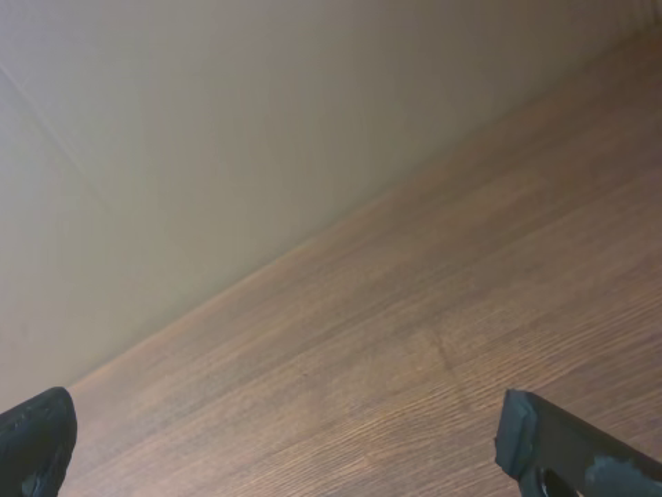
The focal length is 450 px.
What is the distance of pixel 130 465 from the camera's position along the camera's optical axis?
1.402 ft

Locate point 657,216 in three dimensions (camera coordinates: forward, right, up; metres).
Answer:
(0.339, 0.233, 0.023)

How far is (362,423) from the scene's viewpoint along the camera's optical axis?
0.33 m

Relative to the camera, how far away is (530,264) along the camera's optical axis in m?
0.37

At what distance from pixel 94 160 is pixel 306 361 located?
38.4cm

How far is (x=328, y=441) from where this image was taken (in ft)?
1.07

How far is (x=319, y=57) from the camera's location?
54.5 centimetres

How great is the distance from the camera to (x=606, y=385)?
0.26 m

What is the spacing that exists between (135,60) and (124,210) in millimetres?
196

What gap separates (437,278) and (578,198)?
13.6 centimetres

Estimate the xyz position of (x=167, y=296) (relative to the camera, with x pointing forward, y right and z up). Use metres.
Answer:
(0.654, -0.246, -0.071)

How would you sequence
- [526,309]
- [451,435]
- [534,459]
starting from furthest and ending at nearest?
[526,309] → [451,435] → [534,459]

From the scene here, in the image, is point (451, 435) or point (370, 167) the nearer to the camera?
point (451, 435)

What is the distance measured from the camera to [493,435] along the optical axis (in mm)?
270

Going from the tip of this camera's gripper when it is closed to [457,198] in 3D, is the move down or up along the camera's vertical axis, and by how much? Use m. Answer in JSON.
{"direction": "up", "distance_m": 0.090}

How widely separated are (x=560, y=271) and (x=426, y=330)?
107 millimetres

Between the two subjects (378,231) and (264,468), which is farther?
(378,231)

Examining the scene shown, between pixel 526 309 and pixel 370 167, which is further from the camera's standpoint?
pixel 370 167

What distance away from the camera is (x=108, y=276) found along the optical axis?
0.63 meters

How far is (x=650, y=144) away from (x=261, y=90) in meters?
0.40

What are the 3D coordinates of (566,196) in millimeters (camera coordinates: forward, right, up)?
(410, 206, 46)

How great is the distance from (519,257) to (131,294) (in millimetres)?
527

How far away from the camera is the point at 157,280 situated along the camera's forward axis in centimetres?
64.2

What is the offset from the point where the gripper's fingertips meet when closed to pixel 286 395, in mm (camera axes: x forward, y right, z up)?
(298, -32, -95)

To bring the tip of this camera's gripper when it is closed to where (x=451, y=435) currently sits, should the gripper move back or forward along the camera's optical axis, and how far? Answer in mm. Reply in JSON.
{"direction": "forward", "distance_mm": 188}

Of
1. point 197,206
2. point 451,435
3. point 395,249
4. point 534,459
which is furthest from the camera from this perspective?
point 197,206

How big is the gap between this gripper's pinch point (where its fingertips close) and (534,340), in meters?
0.26
